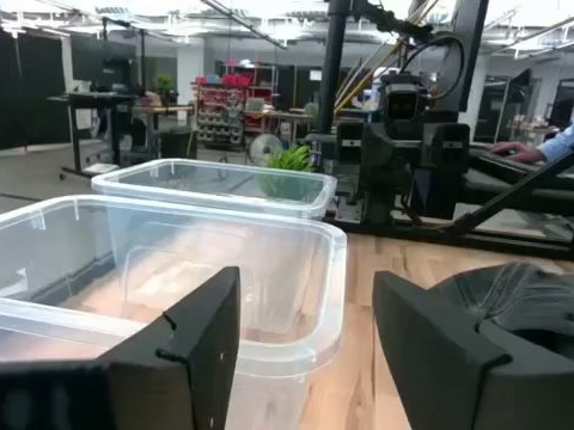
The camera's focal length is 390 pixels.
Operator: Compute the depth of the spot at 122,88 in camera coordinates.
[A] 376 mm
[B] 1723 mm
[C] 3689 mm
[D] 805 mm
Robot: [C]
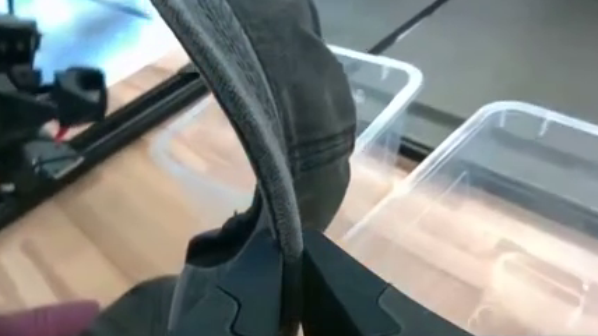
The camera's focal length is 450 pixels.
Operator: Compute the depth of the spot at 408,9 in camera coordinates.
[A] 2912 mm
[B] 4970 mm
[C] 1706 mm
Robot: [A]
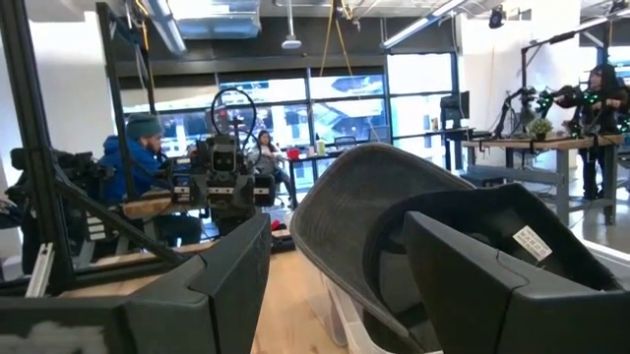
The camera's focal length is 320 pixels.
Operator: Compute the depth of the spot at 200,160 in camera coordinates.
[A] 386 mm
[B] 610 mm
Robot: [B]
